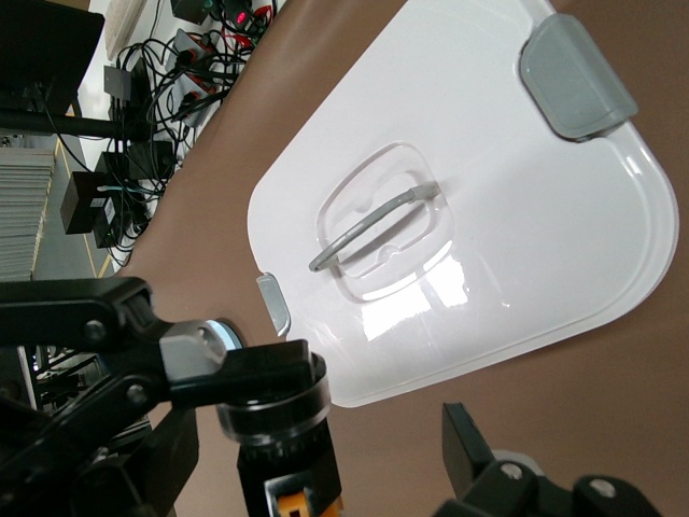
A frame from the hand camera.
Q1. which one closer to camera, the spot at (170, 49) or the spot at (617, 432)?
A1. spot at (617, 432)

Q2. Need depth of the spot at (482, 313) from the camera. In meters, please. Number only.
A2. 0.262

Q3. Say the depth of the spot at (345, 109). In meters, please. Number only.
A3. 0.326

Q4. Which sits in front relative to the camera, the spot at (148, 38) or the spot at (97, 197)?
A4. spot at (148, 38)

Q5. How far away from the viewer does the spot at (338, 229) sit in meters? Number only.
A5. 0.346

